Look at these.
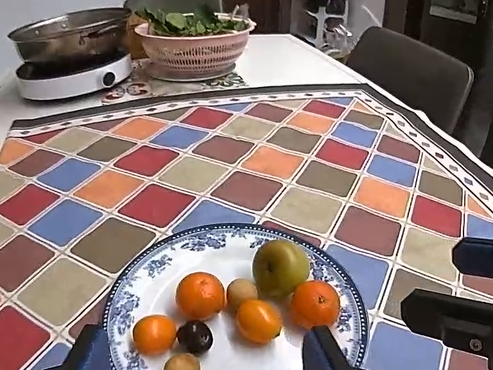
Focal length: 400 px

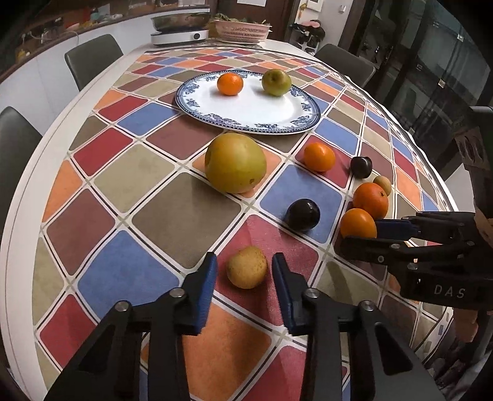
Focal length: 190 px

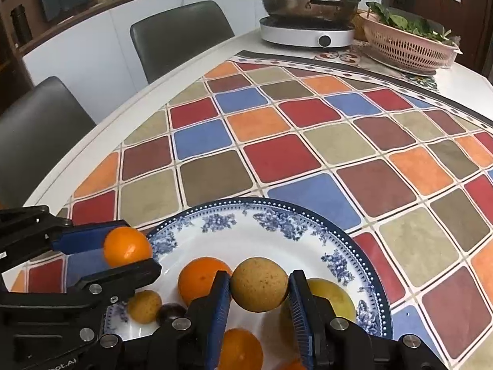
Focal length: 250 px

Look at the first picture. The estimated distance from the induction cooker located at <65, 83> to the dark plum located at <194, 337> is 58.1 centimetres.
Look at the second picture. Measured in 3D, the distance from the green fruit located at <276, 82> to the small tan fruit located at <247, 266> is 27.1 centimetres.
